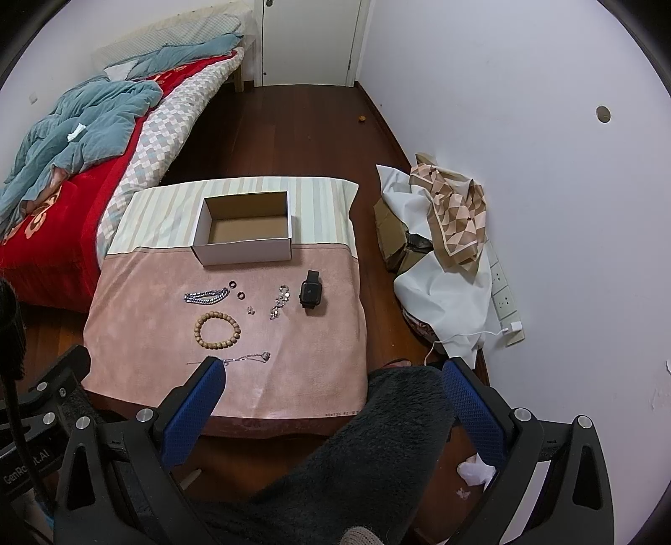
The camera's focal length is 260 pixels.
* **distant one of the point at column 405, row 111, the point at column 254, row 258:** The point at column 405, row 111.
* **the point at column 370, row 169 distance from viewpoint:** 135 centimeters.
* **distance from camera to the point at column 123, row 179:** 52 centimeters.
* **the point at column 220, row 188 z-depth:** 56 centimeters.
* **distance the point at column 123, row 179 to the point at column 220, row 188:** 34 centimeters.
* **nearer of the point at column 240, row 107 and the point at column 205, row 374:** The point at column 205, row 374.
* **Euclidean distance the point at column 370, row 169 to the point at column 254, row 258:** 113 centimeters.
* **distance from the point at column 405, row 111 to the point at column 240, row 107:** 128 centimeters.
